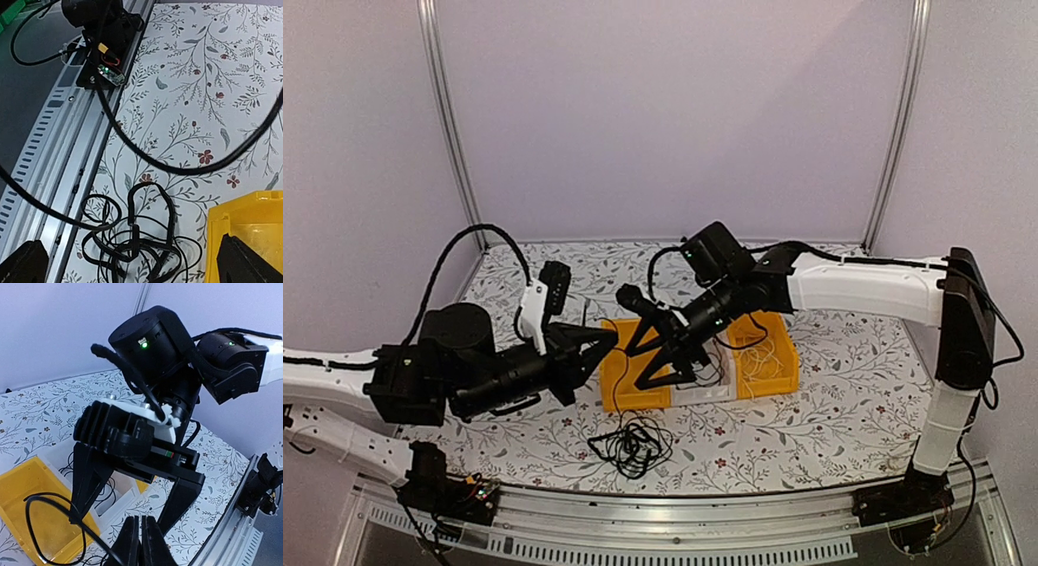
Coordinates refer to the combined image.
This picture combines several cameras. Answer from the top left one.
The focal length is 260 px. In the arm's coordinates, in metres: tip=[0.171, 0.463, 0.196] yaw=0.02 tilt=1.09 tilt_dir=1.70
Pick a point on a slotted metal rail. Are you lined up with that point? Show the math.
Slotted metal rail: pixel (56, 145)
Going straight down, the gripper lands at: (170, 273)
Gap right in the picture ≈ -0.147 m
Gap up in the picture ≈ 0.180 m
Picture right, in the arm's axes = (cos(yaw), sin(yaw)) = (cos(0.02), sin(0.02)) = (1.000, 0.020)
Picture up, in the arm's axes = (-sin(yaw), cos(yaw)) = (-0.020, 1.000)
Move = gap right * picture right + gap up * picture up = -0.147 * (1.000, 0.020) + 0.180 * (-0.020, 1.000) = (-0.151, 0.177) m
Goal = tip + move = (0.171, 0.463) + (-0.151, 0.177) = (0.020, 0.640) m
Length of the move = sqrt((-0.151)^2 + 0.177^2) = 0.233 m
Lined up (within 0.02 m)? 0.233 >= 0.02, so no
